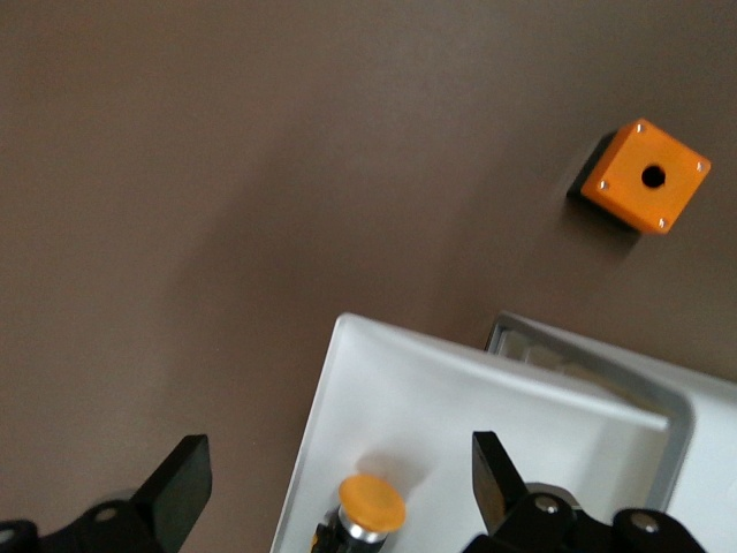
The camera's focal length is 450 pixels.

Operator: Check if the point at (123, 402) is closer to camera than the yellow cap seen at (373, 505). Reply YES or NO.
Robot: NO
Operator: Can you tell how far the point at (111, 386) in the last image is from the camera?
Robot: 484 millimetres
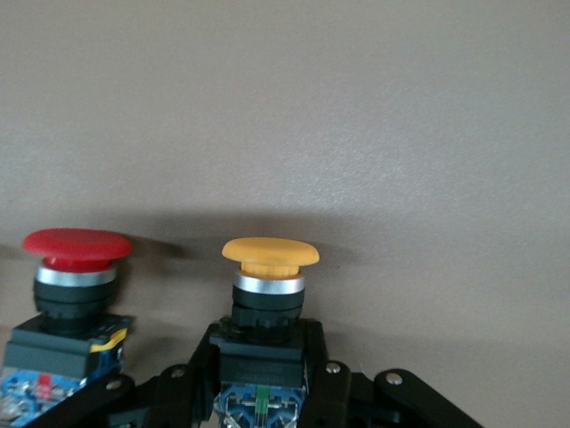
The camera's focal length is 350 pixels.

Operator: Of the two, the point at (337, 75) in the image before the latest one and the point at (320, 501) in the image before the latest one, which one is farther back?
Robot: the point at (337, 75) in the image before the latest one
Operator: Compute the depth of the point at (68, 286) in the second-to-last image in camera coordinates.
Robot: 472 millimetres
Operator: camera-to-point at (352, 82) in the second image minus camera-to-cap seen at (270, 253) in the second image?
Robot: 27 millimetres
